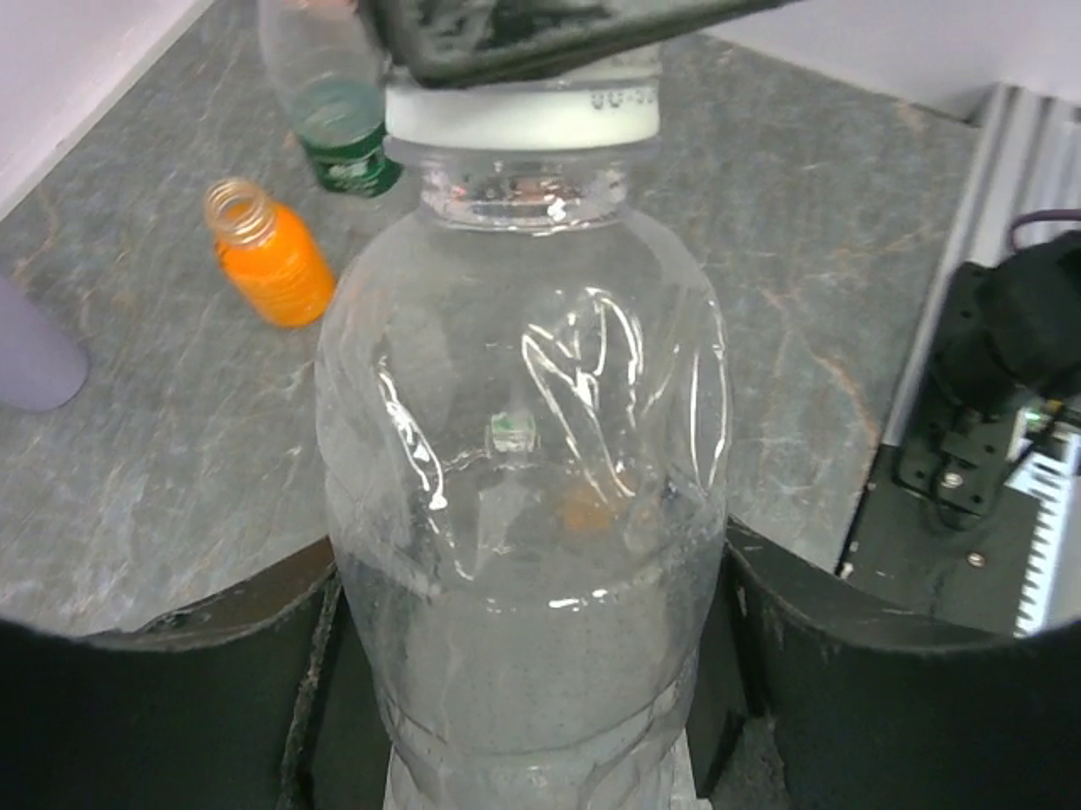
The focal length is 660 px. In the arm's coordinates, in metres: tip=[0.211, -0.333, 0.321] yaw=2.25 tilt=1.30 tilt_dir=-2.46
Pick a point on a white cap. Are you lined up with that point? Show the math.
White cap: at (602, 105)
Spot straight below the gripper: (543, 489)
Offset right in the image ≈ 0.007 m
Offset up in the image ≈ 0.011 m
Image right, in the arm's axes = (cos(yaw), sin(yaw)) = (cos(2.25), sin(2.25)) = (-0.628, 0.778)
Image up, in the arm's axes = (-sin(yaw), cos(yaw)) = (-0.778, -0.628)
Move = offset right * image right + offset up * image up = 0.007 * (-0.628, 0.778) + 0.011 * (-0.778, -0.628) = (-0.013, -0.001) m
Goal = tip + move = (0.211, -0.333) + (-0.013, -0.001) = (0.198, -0.334) m
Distance to move = sqrt((-0.013)^2 + (-0.001)^2) = 0.013 m
Lined up (within 0.02 m)? 0.013 < 0.02, so yes
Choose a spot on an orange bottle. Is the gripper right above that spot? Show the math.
Orange bottle: at (267, 253)
Spot straight below the gripper: (543, 489)
Offset right in the image ≈ -0.182 m
Offset up in the image ≈ 0.223 m
Image right, in the arm's axes = (cos(yaw), sin(yaw)) = (cos(2.25), sin(2.25)) = (-0.628, 0.778)
Image up, in the arm's axes = (-sin(yaw), cos(yaw)) = (-0.778, -0.628)
Move = offset right * image right + offset up * image up = -0.182 * (-0.628, 0.778) + 0.223 * (-0.778, -0.628) = (-0.059, -0.282) m
Goal = tip + move = (0.211, -0.333) + (-0.059, -0.282) = (0.152, -0.615) m
Distance to move = sqrt((-0.059)^2 + (-0.282)^2) = 0.288 m
Lined up (within 0.02 m)? 0.288 >= 0.02, so no
